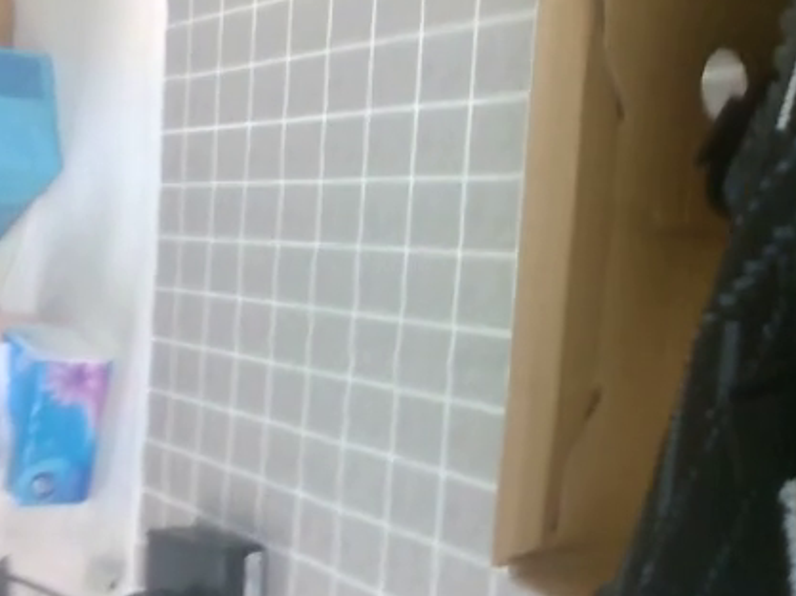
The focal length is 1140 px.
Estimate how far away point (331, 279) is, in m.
0.710
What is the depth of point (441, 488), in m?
0.621
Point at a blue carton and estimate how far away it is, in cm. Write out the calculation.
Location: (60, 379)
Opposite edges: (59, 331), (59, 503)
Size in the image = 503 − 331 = 172 px
Physical size ≈ 15.1 cm
Depth = focal length × physical size / size in the image = 1140 × 15.1 / 172 = 100.1 cm
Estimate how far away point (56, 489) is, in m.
0.994
